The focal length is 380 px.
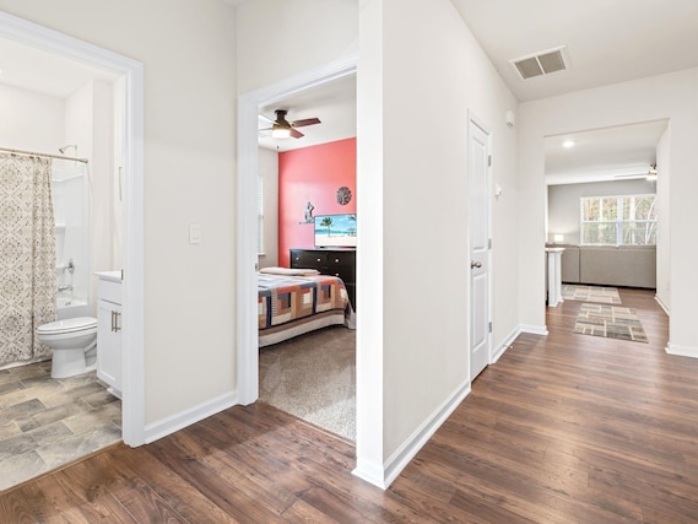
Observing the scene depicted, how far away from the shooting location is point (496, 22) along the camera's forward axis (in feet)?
8.95

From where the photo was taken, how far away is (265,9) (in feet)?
7.61

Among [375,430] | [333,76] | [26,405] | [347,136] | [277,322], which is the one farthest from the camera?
[347,136]

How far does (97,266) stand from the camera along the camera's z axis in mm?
3614

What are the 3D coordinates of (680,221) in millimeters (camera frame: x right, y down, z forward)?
(3148, -384, 3680)

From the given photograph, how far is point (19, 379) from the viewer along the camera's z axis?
2912 millimetres

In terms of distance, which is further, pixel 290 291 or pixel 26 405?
pixel 290 291

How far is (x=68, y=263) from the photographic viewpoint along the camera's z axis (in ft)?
12.2

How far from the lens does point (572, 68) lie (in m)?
3.52

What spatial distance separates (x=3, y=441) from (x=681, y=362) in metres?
5.07

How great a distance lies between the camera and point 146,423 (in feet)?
6.66

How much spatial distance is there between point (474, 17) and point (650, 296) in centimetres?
711

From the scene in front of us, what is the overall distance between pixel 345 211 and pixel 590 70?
12.0 ft

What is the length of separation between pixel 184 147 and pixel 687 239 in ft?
14.5

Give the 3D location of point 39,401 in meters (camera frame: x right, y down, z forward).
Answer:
(-2.11, 0.95, 2.52)

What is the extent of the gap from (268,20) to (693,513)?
321 cm

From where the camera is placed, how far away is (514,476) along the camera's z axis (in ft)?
5.89

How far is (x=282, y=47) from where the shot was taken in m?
2.24

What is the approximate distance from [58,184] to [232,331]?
2716mm

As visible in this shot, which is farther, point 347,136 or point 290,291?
point 347,136

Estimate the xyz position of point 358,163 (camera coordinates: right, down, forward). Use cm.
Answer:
(4, -46, 176)

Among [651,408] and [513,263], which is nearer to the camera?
[651,408]

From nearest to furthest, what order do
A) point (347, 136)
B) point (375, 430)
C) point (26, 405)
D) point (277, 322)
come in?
1. point (375, 430)
2. point (26, 405)
3. point (277, 322)
4. point (347, 136)
